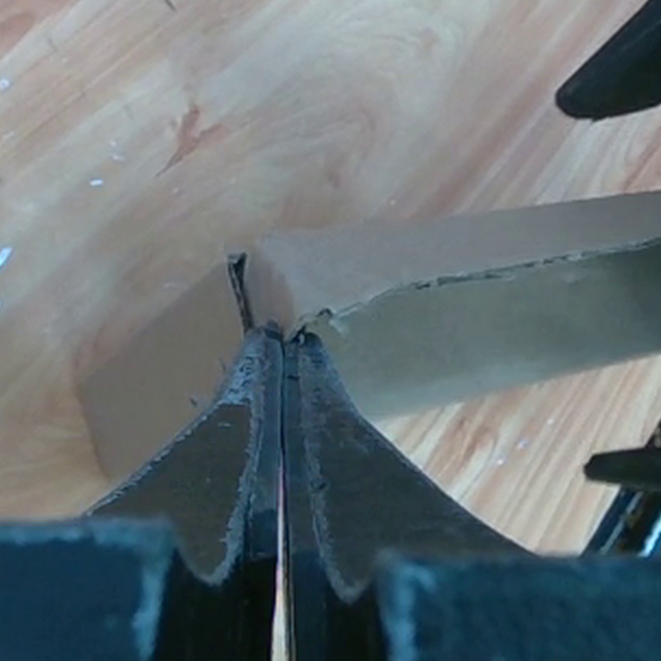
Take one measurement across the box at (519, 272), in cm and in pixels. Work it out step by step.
Actual size: about 3.2 cm
Opposite edges: (506, 212), (543, 378)
Apparent size = sqrt((543 - 506)^2 + (378 - 212)^2) = 170 px
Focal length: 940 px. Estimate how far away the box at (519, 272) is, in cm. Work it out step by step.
Depth = focal length * actual size / apparent size = 940 * 3.2 / 170 = 17.7 cm
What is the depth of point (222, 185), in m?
0.307
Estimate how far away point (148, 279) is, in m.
0.287
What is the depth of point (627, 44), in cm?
20.0
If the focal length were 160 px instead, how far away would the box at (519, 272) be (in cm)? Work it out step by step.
Depth = focal length * actual size / apparent size = 160 * 3.2 / 170 = 3.0 cm
